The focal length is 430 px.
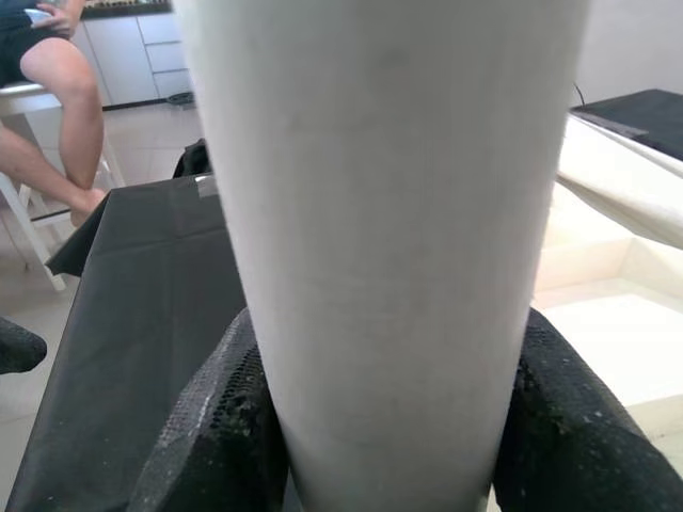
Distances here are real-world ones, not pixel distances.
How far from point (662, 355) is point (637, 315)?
0.109 feet

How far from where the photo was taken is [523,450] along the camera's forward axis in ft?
0.202

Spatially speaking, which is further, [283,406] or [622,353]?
[622,353]

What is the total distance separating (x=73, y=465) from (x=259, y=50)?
0.291m

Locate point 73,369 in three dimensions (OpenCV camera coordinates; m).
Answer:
(-0.195, 0.084, 0.309)

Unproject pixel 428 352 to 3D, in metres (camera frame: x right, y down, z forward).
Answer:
(0.010, 0.011, 0.050)

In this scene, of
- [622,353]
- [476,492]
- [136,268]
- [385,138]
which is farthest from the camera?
[136,268]

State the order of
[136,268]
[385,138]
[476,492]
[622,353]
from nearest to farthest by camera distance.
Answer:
[385,138]
[476,492]
[622,353]
[136,268]

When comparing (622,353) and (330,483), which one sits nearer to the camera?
(330,483)

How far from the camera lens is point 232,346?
7.0 centimetres

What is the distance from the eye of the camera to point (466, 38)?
38 mm

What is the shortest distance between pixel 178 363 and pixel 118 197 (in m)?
0.310

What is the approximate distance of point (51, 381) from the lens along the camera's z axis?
0.303 m

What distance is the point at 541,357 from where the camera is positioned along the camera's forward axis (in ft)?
0.208

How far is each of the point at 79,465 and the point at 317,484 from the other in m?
0.252

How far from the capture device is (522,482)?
6.2 cm

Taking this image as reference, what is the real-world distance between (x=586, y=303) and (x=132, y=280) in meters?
0.382

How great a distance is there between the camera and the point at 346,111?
0.041 metres

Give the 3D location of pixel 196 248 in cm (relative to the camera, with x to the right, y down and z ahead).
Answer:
(-14.9, -0.5, 43.5)

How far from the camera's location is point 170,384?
0.295m

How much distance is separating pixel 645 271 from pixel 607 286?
27 mm

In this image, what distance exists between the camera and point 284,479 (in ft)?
0.225

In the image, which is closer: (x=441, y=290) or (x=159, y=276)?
(x=441, y=290)
